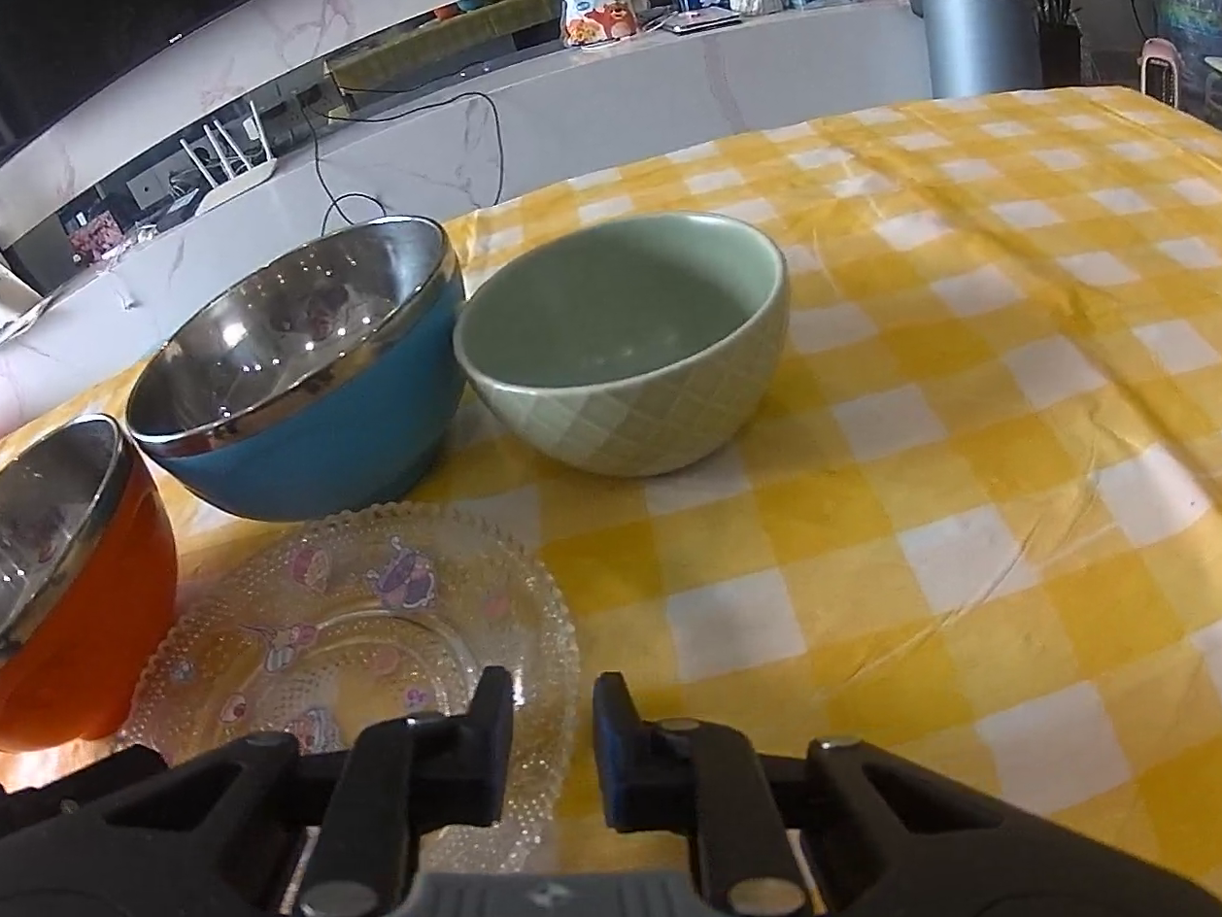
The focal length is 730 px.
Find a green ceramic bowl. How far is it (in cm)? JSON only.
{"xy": [623, 346], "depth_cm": 23.6}
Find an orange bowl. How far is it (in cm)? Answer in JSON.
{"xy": [34, 618], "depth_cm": 15.6}
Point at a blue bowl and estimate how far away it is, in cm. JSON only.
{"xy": [310, 390], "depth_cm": 18.2}
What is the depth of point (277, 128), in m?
1.37
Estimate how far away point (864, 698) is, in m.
0.15
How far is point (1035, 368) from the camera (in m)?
0.20
